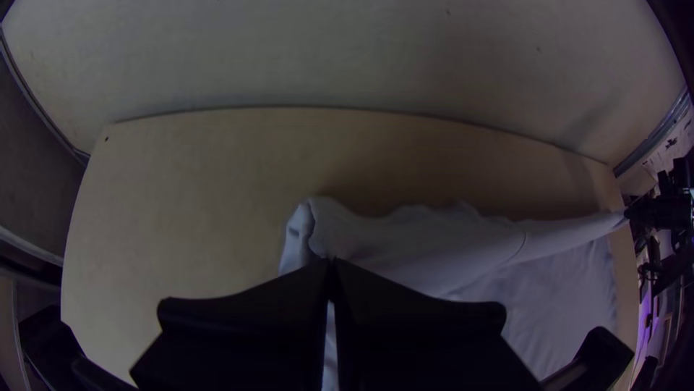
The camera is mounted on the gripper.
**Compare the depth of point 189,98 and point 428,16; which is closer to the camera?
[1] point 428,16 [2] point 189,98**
[1]

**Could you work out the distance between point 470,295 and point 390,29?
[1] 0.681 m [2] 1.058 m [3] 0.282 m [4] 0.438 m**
[3]

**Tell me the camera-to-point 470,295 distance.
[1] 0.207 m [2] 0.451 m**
[1]

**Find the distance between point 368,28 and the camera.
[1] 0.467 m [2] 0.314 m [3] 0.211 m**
[3]

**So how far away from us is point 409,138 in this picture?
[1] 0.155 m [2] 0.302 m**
[2]

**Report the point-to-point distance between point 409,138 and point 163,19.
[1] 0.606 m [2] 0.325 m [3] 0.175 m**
[2]

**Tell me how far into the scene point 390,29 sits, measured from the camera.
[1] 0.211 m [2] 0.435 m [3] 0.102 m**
[1]

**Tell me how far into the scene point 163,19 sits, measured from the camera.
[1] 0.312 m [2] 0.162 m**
[2]

